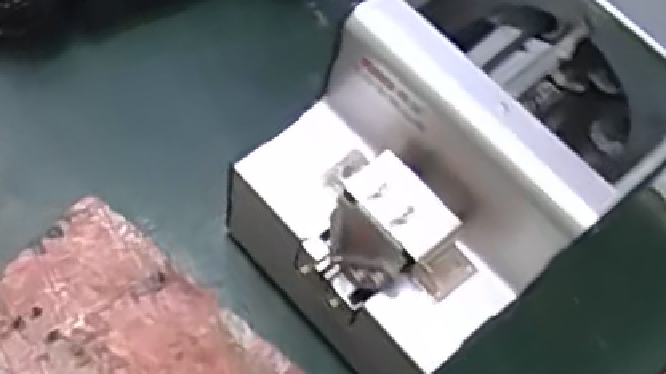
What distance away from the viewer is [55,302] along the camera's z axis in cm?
41.6

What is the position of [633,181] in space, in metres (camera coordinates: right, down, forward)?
(0.109, -0.002, 0.360)

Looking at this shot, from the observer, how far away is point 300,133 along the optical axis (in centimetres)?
42.7

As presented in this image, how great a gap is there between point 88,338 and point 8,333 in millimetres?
37

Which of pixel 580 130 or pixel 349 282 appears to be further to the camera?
pixel 580 130

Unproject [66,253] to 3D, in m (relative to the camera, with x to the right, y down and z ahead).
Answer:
(-0.126, 0.032, 0.425)

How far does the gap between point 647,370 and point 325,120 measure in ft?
0.672

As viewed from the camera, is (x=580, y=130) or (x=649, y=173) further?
(x=580, y=130)

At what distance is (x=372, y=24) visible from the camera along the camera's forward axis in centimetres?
37.9

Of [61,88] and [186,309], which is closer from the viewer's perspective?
[186,309]

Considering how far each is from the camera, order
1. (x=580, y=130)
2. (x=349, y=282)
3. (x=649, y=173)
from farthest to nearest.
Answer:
(x=580, y=130)
(x=349, y=282)
(x=649, y=173)

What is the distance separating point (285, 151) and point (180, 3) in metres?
0.158

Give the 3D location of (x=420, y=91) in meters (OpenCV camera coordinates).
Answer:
(0.034, -0.038, 0.378)

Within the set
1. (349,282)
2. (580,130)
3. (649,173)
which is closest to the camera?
(649,173)

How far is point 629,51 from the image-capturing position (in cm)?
41.1

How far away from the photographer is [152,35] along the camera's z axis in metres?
0.528

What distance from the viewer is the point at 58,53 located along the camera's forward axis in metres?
0.517

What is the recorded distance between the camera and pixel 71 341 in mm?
409

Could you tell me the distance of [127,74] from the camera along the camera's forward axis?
518 mm

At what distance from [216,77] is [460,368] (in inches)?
8.08

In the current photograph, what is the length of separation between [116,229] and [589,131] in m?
0.229

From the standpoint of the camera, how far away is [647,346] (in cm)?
48.7

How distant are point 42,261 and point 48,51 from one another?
5.92 inches
